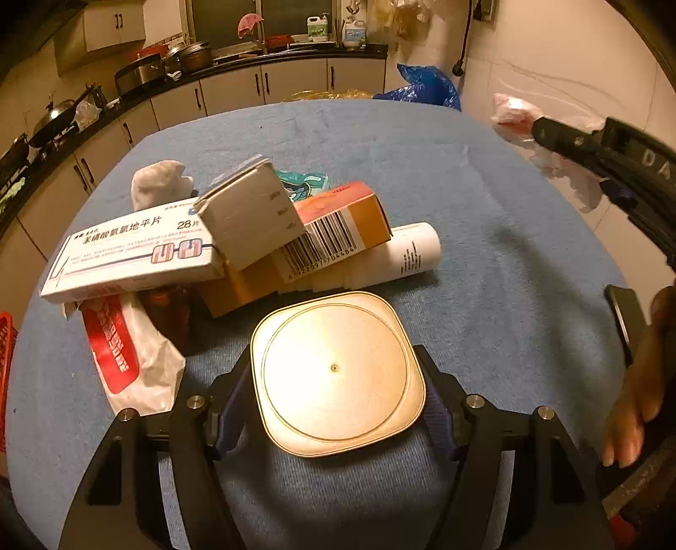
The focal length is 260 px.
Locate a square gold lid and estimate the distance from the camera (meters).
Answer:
(334, 372), 0.087 meters

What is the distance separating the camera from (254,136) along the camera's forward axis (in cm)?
30.0

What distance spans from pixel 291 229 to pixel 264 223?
0.011 m

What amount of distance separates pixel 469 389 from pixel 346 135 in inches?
12.12

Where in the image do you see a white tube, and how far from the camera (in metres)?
(406, 254), 0.136 metres

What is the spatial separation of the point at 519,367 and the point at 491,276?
0.219 ft

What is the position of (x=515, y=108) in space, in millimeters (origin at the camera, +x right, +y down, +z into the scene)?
(111, -107, 104)

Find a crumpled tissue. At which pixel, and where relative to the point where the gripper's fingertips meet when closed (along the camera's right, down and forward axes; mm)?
[156,182], offset (-146, -115, 34)

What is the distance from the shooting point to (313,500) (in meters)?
0.082

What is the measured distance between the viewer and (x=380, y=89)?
1.193 m

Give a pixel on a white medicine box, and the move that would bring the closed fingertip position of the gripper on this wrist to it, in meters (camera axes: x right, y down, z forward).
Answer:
[131, 250], offset (-0.096, -0.049, -0.036)

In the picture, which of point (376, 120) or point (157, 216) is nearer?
point (157, 216)

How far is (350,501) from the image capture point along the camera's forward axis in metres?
0.081

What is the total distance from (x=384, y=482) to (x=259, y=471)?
5.6cm

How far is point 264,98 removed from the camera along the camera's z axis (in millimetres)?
1167

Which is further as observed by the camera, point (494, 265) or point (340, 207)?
point (494, 265)

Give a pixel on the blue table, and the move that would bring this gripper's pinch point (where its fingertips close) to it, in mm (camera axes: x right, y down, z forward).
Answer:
[486,254], offset (113, -55, 39)

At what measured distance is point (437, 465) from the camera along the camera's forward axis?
90 mm

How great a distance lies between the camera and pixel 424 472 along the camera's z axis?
8.8 cm

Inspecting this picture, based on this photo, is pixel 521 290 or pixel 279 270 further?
pixel 521 290

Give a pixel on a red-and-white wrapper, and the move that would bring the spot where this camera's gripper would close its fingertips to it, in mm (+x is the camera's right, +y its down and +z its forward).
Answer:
[127,351], offset (-99, -1, -40)

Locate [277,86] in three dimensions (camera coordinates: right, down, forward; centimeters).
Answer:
(-32.2, -108.1, 112.3)

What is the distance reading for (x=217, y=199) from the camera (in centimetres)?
8.4
